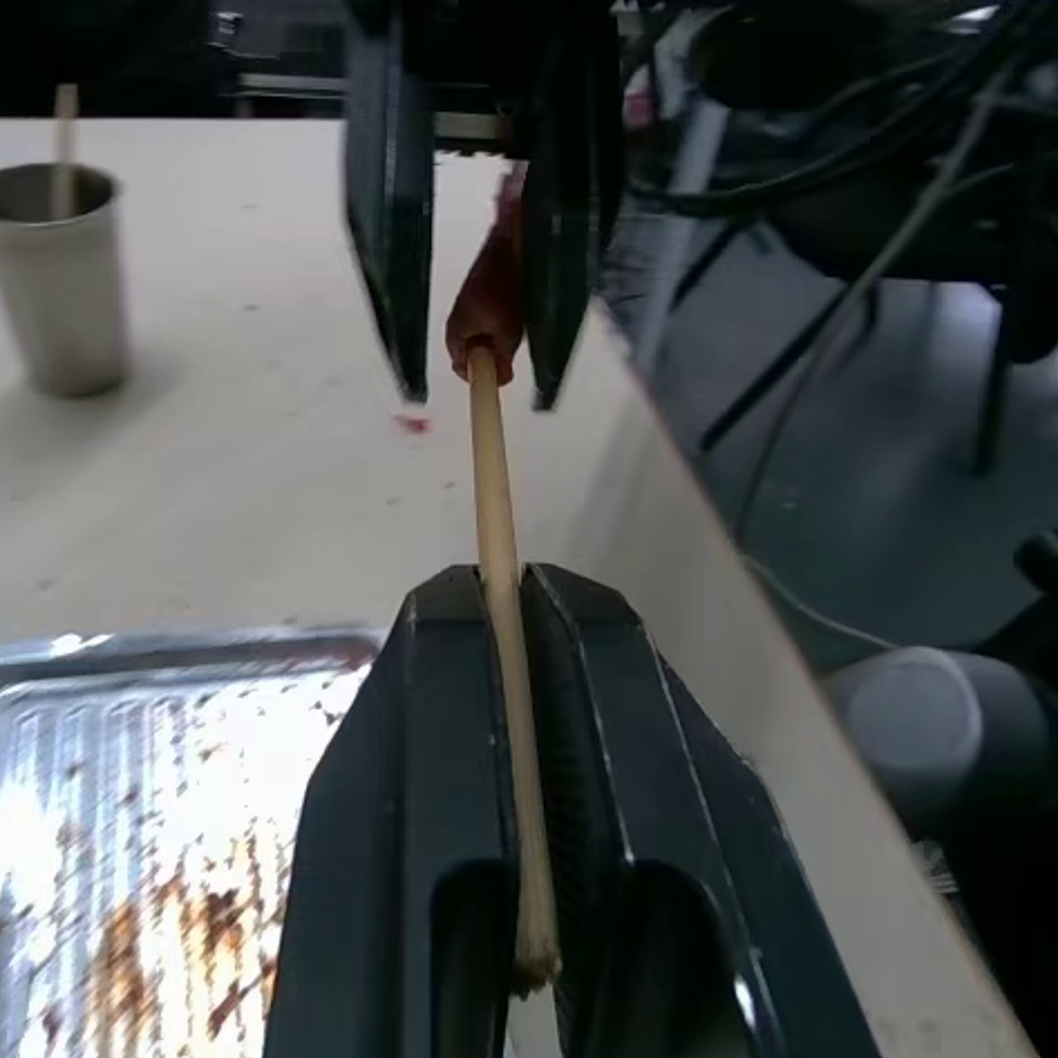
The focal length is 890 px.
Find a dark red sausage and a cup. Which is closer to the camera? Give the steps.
Dark red sausage: at (486, 294), depth: about 13.7 cm
Cup: at (52, 276), depth: about 36.4 cm
Compare the depths: 13.7 < 36.4
Closer to the camera: dark red sausage
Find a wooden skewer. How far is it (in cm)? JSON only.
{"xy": [490, 537], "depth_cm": 10.1}
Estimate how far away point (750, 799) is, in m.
0.06
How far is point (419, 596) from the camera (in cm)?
8.5
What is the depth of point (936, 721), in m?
0.42
